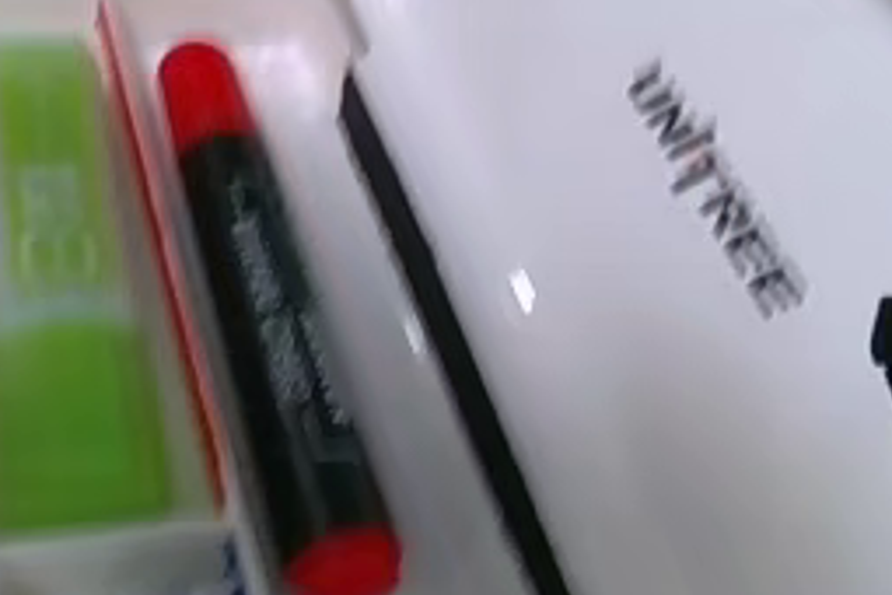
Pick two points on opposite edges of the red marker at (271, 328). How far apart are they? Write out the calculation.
Actual size ~ 1.5 cm
Endpoints: (226, 343), (316, 314)
Apparent size = sqrt((316 - 226)**2 + (343 - 314)**2) = 95 px
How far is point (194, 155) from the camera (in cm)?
25.1
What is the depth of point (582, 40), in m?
0.233
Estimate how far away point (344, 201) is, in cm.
26.7
